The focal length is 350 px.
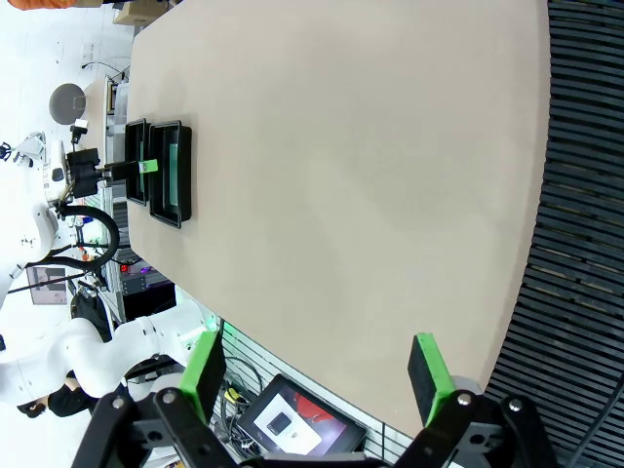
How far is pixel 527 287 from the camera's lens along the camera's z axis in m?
0.23

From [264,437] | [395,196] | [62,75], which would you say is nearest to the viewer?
[395,196]

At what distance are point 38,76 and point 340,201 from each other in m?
3.41

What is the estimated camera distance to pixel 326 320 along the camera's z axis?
414mm

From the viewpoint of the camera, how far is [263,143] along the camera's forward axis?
0.44 meters

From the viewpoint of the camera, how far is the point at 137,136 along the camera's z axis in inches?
28.78

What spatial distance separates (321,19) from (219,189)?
0.30 meters

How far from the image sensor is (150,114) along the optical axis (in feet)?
2.25

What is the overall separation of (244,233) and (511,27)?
421mm

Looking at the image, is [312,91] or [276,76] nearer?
[312,91]

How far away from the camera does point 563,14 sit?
16.3 cm

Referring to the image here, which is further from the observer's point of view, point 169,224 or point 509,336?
point 169,224

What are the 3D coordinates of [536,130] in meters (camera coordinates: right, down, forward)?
(0.175, -0.088, 0.221)

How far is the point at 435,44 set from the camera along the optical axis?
0.860ft

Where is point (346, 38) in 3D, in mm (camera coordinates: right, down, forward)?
(37, -217, 323)

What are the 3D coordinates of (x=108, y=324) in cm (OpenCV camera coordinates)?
(-116.3, 46.2, 173.2)

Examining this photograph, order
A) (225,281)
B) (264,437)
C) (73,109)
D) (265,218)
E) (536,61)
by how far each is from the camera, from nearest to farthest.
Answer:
(536,61) < (265,218) < (225,281) < (264,437) < (73,109)

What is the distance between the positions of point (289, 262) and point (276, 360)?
375 millimetres

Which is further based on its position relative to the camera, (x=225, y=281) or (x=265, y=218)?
(x=225, y=281)

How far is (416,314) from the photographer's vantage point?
1.073 feet

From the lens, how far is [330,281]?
40.0 centimetres

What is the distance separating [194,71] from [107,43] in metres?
3.16

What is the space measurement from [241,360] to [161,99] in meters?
0.65
